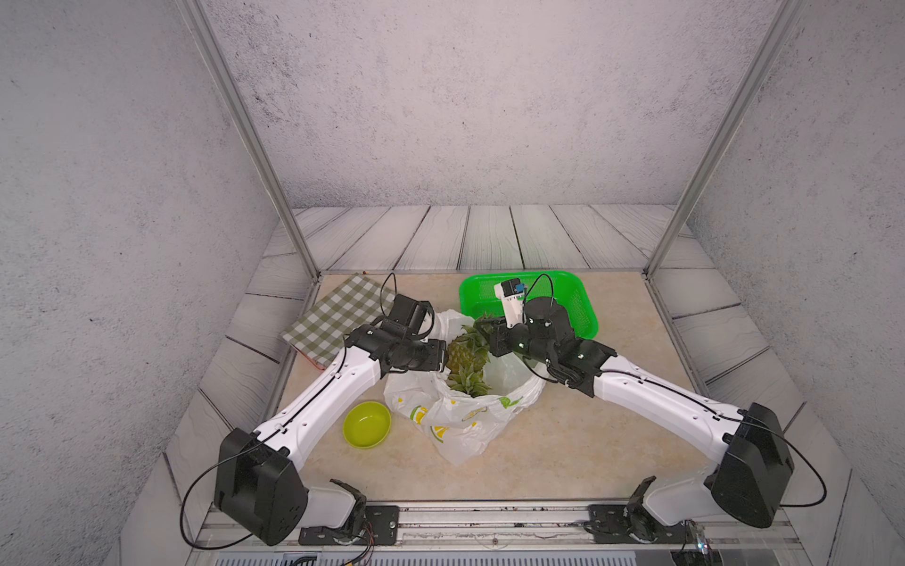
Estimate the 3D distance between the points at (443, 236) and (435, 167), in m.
0.24
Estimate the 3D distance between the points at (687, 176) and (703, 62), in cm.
29.2
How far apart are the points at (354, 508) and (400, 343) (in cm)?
32.9
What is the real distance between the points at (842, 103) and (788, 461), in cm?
63.7
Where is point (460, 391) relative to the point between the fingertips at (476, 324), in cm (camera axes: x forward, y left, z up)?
-3.9, 3.4, -13.4
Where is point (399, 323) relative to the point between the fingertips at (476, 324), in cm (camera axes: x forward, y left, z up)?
-14.4, 14.1, 1.3
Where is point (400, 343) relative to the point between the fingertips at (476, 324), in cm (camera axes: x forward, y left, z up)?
-17.6, 13.2, -1.7
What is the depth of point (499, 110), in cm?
87.6
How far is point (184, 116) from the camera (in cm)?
69.7
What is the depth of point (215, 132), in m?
0.79
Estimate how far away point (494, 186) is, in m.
1.04
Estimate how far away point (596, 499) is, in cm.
78.8
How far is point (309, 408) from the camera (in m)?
0.46
